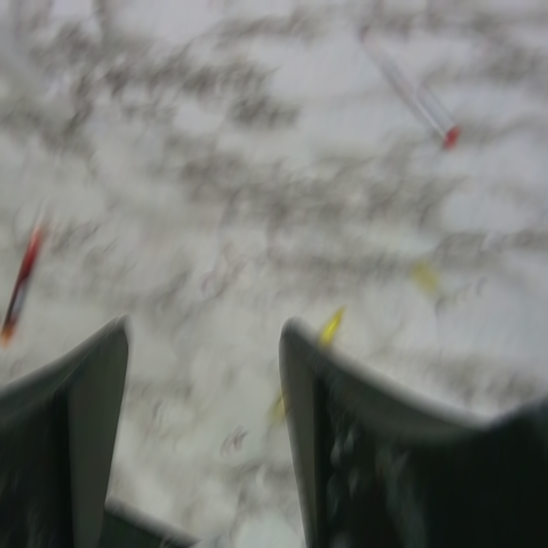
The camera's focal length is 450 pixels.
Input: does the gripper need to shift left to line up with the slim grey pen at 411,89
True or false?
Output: false
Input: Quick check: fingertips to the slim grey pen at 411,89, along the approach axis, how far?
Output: 29.3 centimeters
